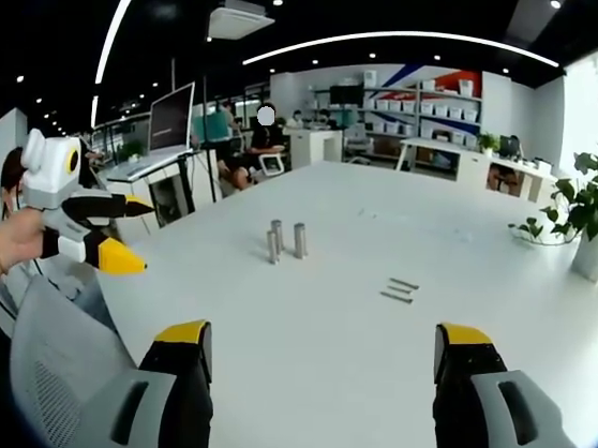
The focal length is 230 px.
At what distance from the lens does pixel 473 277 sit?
0.322m

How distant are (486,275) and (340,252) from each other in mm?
302

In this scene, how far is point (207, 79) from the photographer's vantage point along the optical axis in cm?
159.1

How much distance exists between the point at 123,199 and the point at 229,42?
4.519 m

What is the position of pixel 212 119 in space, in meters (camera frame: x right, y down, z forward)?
(-0.751, -0.893, 1.704)

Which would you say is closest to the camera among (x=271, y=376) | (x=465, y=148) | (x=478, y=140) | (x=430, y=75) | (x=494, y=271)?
(x=271, y=376)

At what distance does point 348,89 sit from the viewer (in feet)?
11.290

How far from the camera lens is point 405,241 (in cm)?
45.2

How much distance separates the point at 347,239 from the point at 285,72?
6.693 metres

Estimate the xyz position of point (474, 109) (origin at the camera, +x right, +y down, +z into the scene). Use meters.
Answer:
(3.683, -2.464, 3.288)

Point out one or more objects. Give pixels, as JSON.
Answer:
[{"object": "ceiling light strip", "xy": [384, 33]}]

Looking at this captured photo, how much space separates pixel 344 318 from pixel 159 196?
2946 millimetres

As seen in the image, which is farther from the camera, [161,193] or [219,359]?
[161,193]

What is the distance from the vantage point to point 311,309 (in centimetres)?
30.8

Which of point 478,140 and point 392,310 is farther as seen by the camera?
point 478,140

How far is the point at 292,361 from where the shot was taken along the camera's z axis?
0.230m

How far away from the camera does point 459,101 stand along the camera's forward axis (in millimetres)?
3448

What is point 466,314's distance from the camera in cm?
25.2
